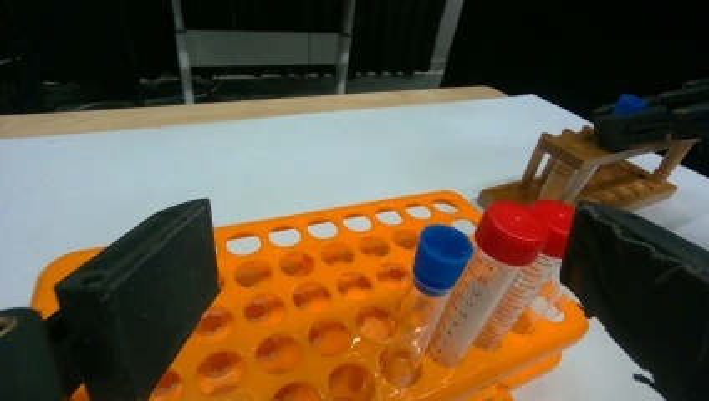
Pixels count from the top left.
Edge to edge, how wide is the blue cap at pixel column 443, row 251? About 1.5 cm, judging by the image.
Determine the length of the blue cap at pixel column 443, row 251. around 2.2 cm
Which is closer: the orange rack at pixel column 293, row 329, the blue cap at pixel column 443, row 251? I'd say the blue cap.
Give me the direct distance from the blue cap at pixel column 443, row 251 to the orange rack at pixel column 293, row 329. I get 7.9 cm.
